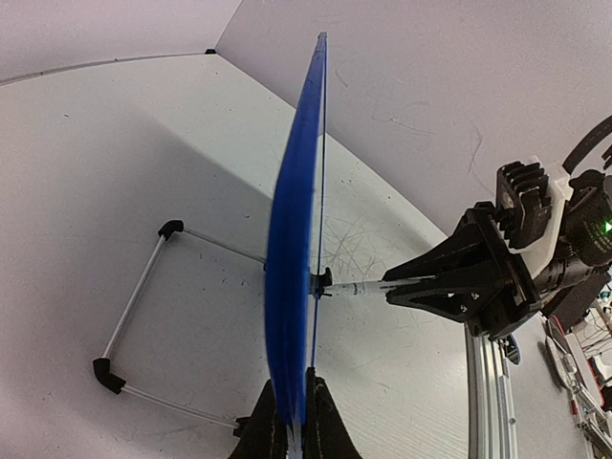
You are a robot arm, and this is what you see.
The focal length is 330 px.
Could you tell me how far apart the spot at pixel <392, 300> and the spot at pixel <388, 190> really are? Answer in meters.
0.463 m.
Could you tell me how far apart the spot at pixel <174, 180> and the spot at pixel <221, 380> really are? Answer in meters.
0.210 m.
Could you tell me how far apart the spot at pixel <516, 230> and the spot at pixel <453, 15> really are? Answer in meters.
0.584 m.
Please verify whether the lens is less than 1 m from the spot at pixel <368, 86>. True or false?
True.
How far away does the spot at pixel <221, 380> sit from the point where this was shot? Answer in meters.
0.213 m.
which is nearer, the spot at pixel <388, 190> or the spot at pixel <174, 180>
The spot at pixel <174, 180>.
What's the distance from my viewpoint to the spot at pixel <453, 15>? Answer in meters.
0.516 m.
